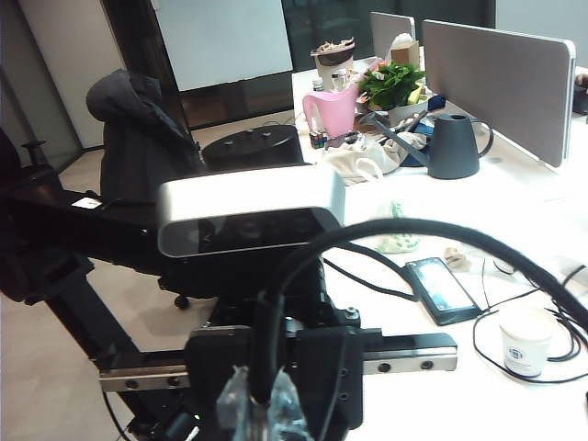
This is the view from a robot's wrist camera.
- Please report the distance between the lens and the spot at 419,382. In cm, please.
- approximately 64.5 cm
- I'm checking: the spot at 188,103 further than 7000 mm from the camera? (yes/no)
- no
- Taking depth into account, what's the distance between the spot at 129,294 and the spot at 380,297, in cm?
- approximately 195.0 cm
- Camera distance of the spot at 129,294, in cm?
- approximately 239.7 cm
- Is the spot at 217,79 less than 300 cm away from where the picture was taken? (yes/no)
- no
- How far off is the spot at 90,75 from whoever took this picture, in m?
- approximately 4.688 m
